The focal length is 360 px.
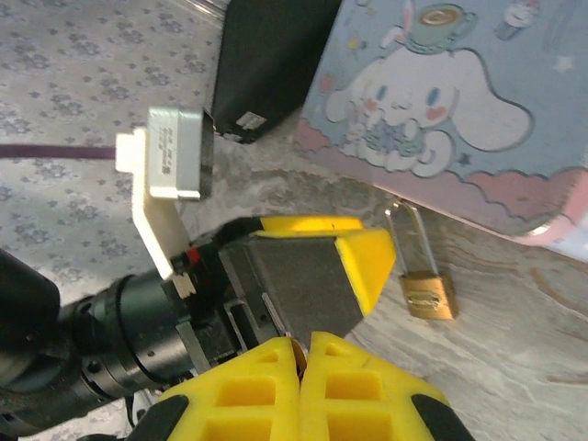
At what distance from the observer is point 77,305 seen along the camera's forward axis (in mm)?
180

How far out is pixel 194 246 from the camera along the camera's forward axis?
16.9 centimetres

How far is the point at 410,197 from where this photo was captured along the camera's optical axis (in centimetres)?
15.6

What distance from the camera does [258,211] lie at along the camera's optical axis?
431mm

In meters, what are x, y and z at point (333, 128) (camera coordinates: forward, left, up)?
(0.213, -0.023, 0.055)

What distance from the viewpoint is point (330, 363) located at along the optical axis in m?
0.076

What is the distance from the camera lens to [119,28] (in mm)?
672

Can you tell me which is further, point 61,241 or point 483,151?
point 61,241

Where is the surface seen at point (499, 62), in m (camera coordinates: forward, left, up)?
(0.134, -0.077, 0.060)

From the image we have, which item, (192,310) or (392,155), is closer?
(192,310)

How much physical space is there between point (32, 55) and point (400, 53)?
0.677 m

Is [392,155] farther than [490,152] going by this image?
Yes

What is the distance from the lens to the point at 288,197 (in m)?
0.380

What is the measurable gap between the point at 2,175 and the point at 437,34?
2.241ft

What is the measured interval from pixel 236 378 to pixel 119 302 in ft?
0.411

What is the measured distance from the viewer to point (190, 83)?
2.464 ft

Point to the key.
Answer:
[276, 320]

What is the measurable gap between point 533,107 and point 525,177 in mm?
25
